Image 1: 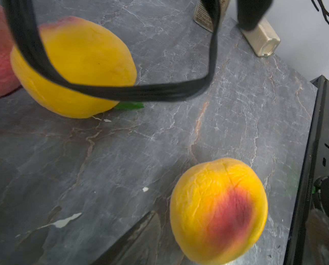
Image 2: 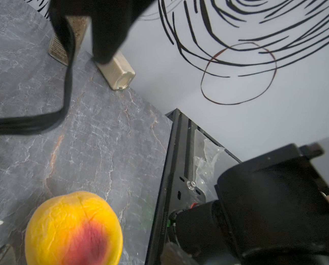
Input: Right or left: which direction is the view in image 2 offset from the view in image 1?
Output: right
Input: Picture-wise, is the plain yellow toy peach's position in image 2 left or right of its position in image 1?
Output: left
